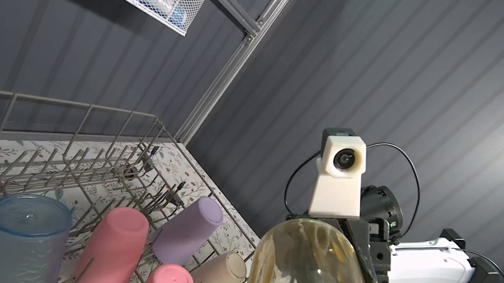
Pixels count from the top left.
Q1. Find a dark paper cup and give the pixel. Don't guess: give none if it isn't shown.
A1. none

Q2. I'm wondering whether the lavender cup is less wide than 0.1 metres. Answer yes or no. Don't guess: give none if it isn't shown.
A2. Yes.

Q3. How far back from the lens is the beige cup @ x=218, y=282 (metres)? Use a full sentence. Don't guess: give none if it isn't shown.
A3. The beige cup @ x=218, y=282 sits 0.452 metres from the camera.

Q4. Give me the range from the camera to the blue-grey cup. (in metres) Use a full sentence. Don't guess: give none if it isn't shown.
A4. The blue-grey cup lies at roughly 0.239 metres from the camera.

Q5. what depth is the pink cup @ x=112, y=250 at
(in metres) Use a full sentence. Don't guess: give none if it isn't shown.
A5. The pink cup @ x=112, y=250 is at a depth of 0.356 metres.

